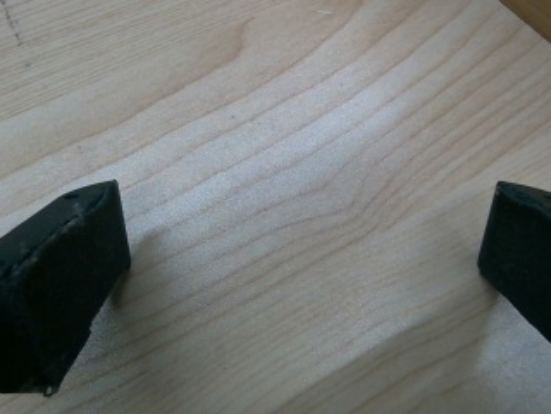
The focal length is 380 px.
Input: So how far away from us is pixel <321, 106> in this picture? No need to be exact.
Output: 4 inches.
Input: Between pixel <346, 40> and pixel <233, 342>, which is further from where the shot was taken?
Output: Pixel <346, 40>.
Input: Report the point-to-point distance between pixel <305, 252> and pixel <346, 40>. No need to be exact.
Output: 3 inches.
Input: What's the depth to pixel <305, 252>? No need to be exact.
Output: 4 inches.
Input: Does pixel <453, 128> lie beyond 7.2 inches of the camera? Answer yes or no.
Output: No.
